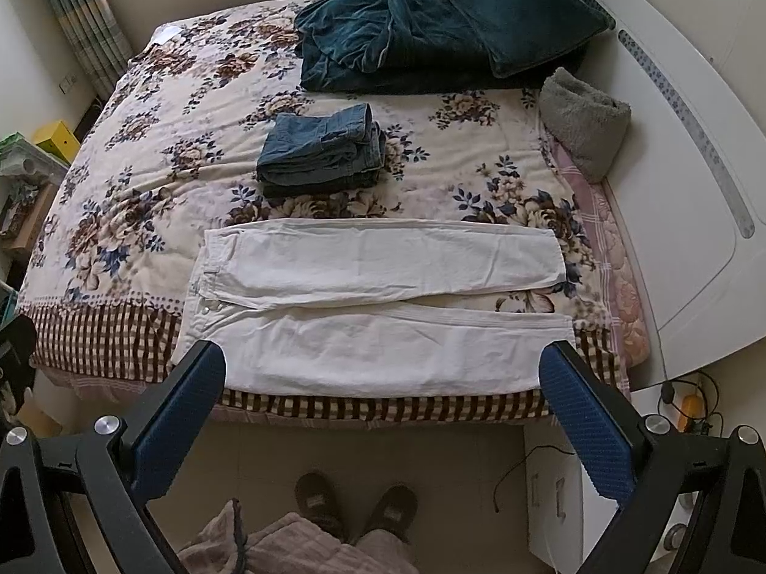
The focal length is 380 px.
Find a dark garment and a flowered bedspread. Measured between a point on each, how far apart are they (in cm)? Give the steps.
Dark garment: at (335, 151), depth: about 85.0 cm
Flowered bedspread: at (165, 165), depth: about 100.2 cm
Offset in the image plane: about 55.4 cm
Depth offset = 100.2 - 85.0 = 15.2 cm
Straight-line distance = sqrt(offset in the image plane^2 + depth offset^2) = sqrt(55.4^2 + 15.2^2) = 57.4 cm
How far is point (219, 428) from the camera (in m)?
1.043
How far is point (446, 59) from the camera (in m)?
1.040
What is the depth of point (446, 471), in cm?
95.9
